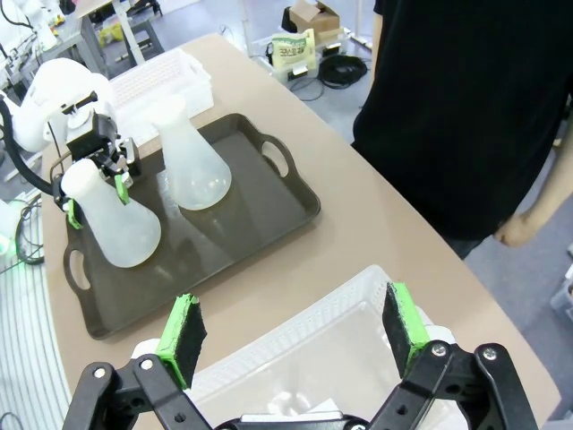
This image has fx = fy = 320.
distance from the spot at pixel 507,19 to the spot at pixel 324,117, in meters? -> 1.609m
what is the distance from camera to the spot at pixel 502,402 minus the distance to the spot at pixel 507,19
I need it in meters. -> -0.199m
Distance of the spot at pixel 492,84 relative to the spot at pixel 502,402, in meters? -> 0.399m
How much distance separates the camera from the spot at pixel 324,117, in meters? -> 1.826m
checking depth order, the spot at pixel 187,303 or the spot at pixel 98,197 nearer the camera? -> the spot at pixel 187,303
